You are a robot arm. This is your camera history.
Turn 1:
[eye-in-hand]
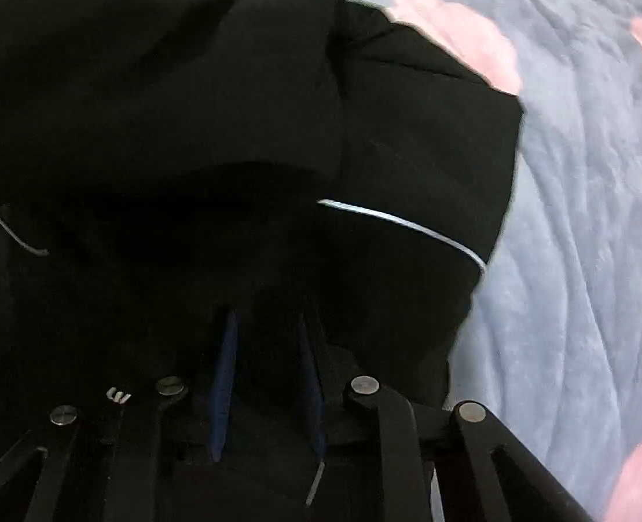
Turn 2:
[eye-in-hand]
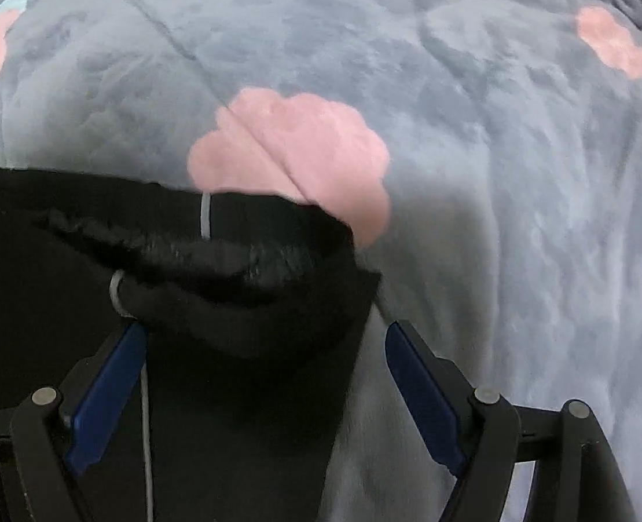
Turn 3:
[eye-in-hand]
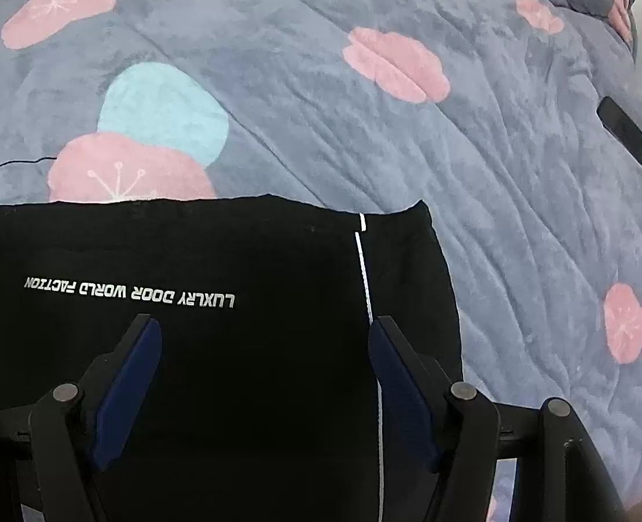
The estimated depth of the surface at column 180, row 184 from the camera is 34.2 cm.
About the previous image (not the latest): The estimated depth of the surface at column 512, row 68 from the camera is 25.8 cm.
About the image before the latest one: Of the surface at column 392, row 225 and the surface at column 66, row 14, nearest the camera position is the surface at column 392, row 225.
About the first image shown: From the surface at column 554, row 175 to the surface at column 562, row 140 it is 4.2 cm.
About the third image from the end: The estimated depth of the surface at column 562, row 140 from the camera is 25.4 cm.
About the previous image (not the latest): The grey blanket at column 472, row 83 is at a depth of 25.7 cm.
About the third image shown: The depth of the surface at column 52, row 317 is 22.5 cm.
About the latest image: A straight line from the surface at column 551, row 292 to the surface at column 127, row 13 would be 70.0 cm long.
